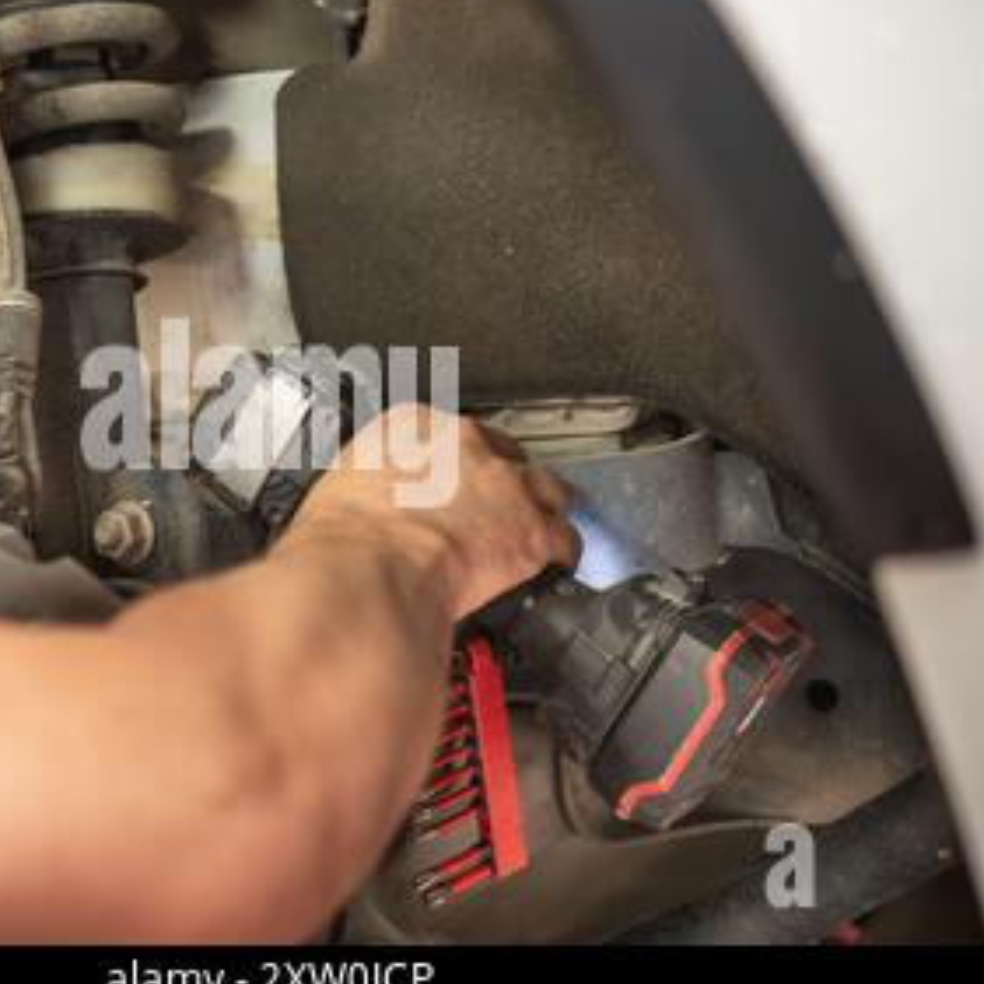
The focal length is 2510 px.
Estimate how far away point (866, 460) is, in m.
0.666
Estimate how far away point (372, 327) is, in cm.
93.3
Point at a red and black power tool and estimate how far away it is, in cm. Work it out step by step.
Pixel: (537, 646)
Opposite edges: (222, 435), (719, 779)
Size in the image = sqrt((719 - 222)^2 + (779 - 435)^2) = 604 px
Physical size: about 21.0 cm
Depth = focal length * physical size / size in the image = 2510 * 21.0 / 604 = 87.3 cm
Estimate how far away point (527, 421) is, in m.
0.919
